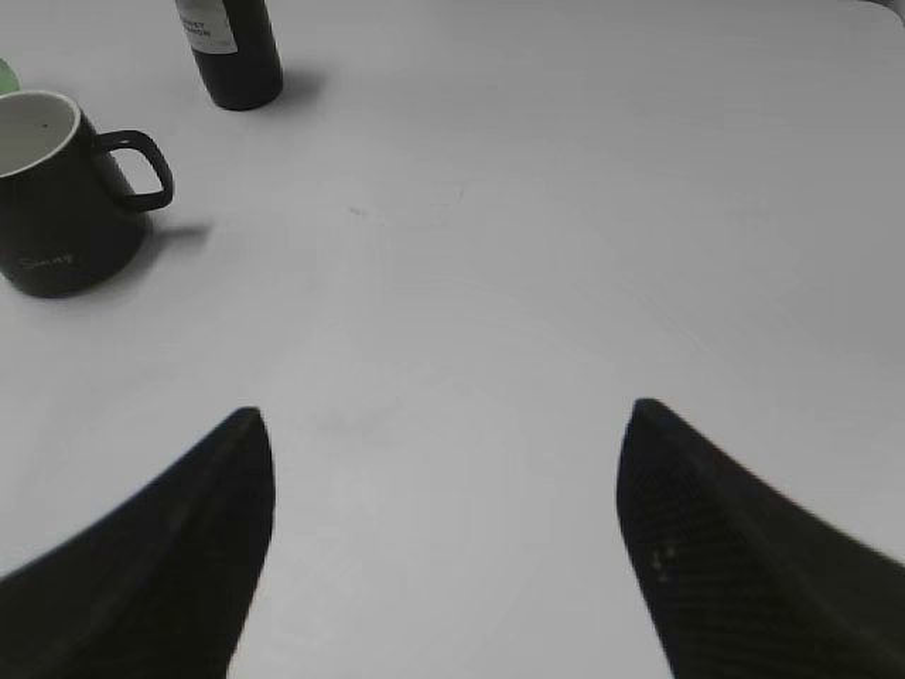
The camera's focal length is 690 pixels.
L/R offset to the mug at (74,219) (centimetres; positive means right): -20
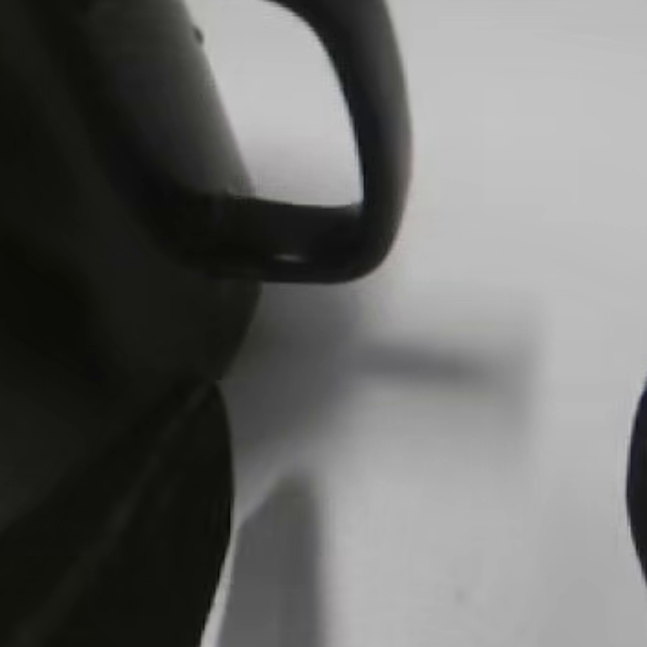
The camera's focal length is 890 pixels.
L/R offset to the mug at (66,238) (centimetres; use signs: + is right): -4
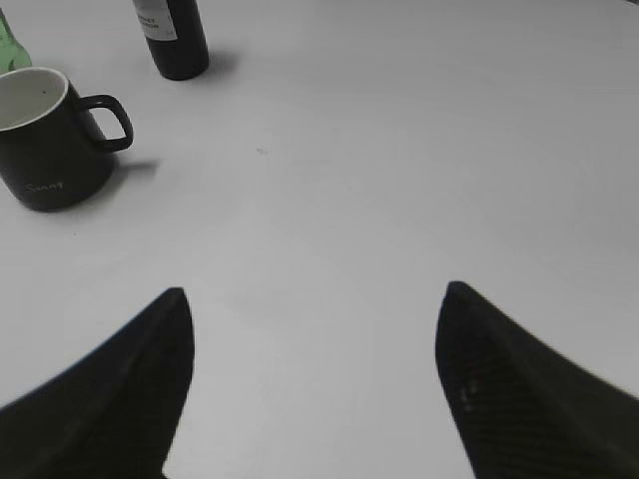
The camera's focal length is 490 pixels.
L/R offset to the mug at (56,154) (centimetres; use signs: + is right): -20
